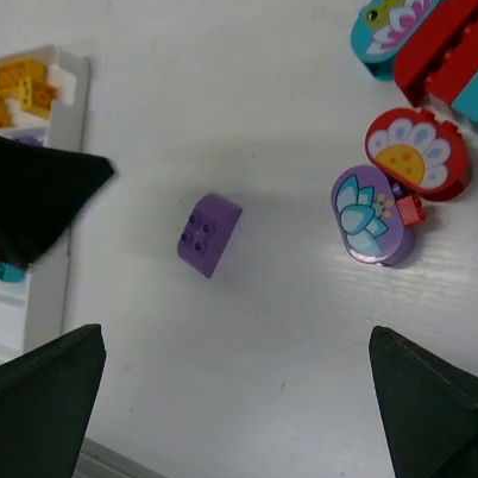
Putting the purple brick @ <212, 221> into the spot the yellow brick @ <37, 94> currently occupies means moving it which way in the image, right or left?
left
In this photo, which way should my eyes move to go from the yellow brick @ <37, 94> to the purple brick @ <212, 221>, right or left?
right
